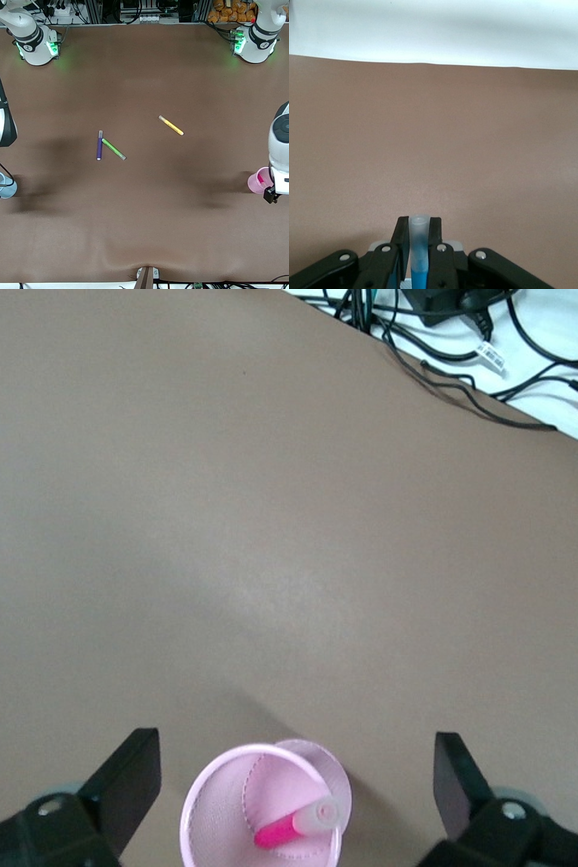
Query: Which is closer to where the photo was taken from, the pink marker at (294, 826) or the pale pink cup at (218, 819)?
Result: pink marker
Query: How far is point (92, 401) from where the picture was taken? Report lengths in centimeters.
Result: 47.5
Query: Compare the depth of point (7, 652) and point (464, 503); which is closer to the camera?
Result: point (464, 503)
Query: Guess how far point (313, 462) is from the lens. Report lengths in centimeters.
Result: 40.5
